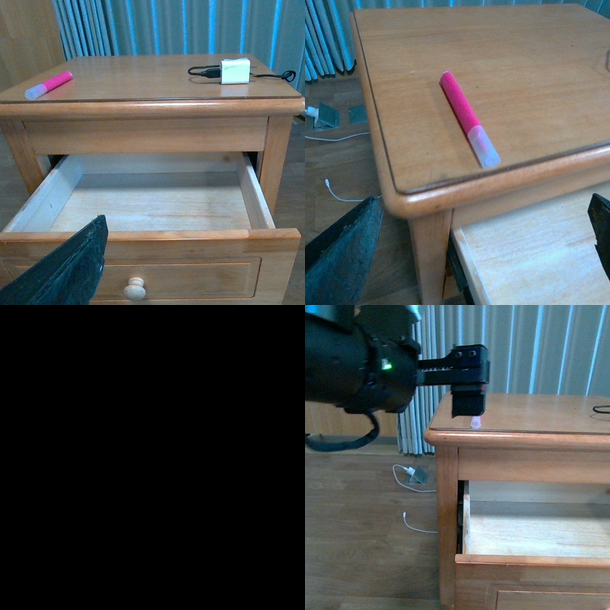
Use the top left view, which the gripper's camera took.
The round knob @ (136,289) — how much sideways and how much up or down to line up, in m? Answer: left by 0.069 metres, then down by 0.201 metres
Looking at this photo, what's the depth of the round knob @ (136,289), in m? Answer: around 0.295 metres
